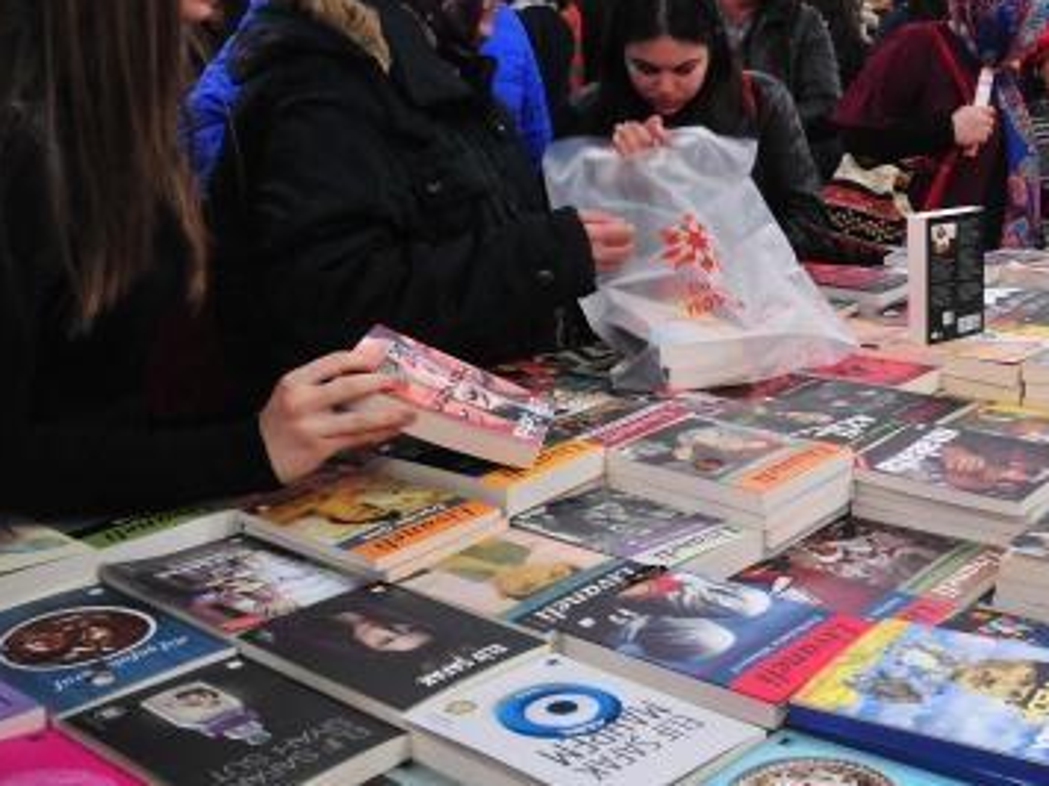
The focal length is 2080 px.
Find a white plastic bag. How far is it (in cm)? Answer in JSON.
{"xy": [696, 266], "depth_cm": 250.0}
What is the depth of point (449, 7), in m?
2.37
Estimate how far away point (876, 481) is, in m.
2.04
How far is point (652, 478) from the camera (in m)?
2.04
